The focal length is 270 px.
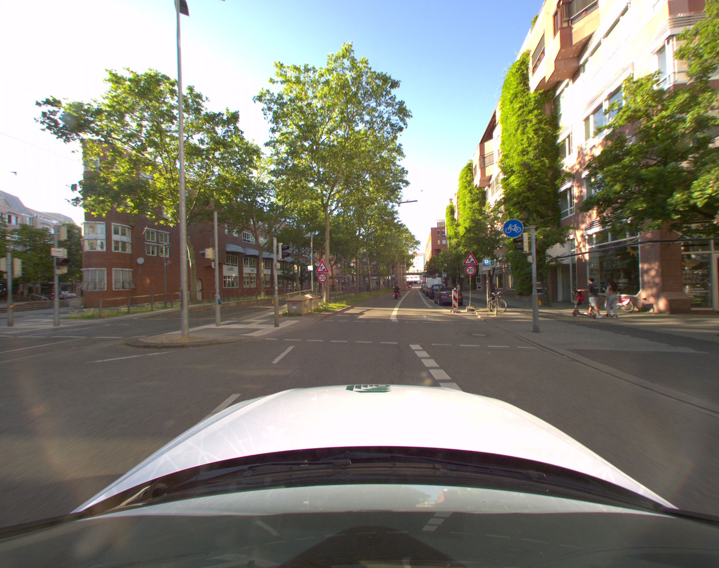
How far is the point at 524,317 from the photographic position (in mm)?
11779

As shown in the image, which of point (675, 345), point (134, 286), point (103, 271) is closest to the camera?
point (675, 345)

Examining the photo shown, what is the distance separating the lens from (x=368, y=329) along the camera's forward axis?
9433 millimetres

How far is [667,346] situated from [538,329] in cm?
270

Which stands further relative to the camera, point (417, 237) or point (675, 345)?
point (417, 237)

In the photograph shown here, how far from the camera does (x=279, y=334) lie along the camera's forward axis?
339 inches

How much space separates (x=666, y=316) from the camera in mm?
11061

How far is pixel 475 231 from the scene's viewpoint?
2720cm

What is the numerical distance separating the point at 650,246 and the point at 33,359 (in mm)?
21538

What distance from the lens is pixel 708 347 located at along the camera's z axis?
6.34m

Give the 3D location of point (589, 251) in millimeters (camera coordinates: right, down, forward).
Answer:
(12213, -1654, 14588)

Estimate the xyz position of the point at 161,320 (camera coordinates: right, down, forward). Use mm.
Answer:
(-10281, 1910, 13639)

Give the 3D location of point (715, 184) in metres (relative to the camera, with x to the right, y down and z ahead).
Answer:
(9.35, -2.58, 7.16)

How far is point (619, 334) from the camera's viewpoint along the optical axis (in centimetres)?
782

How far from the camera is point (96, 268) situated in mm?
28357

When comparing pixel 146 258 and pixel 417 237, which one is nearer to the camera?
pixel 146 258

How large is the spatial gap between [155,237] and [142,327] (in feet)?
96.0

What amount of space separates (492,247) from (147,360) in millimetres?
27150

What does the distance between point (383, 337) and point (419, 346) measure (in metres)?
1.42

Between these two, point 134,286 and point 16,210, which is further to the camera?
point 16,210

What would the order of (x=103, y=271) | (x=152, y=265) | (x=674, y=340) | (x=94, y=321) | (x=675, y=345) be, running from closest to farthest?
(x=675, y=345) < (x=674, y=340) < (x=94, y=321) < (x=103, y=271) < (x=152, y=265)

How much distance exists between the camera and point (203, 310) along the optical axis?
63.7 feet

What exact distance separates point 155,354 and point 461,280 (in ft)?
194
